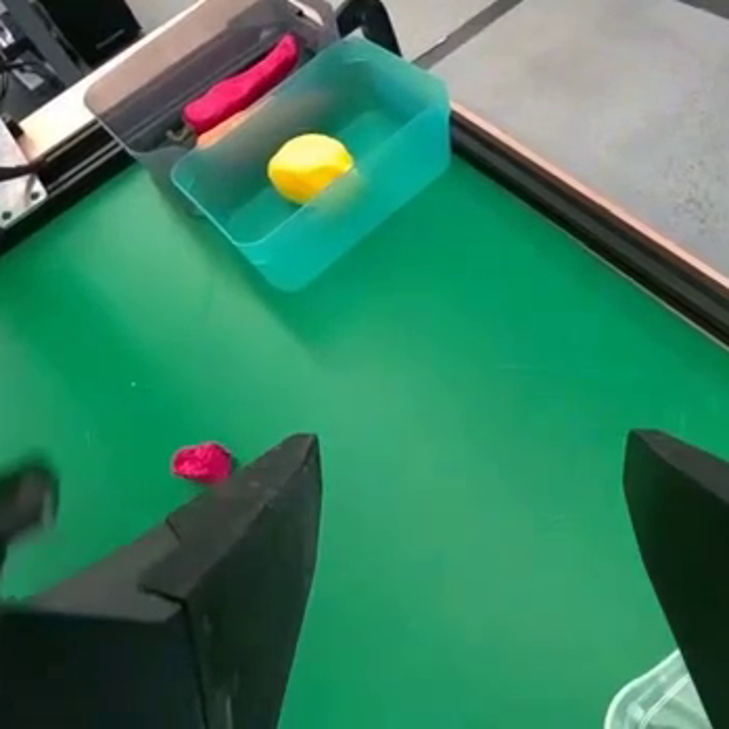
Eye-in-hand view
**Quick check: the teal basket wider than 100 mm? Answer yes or no.**
Yes

**What's the depth to the lemon at <308, 163>? Answer in a sentence.**
I'd say 512 mm.

**Estimate how far from the lens the teal basket is. Tell me briefly.**
About 577 mm from the camera.

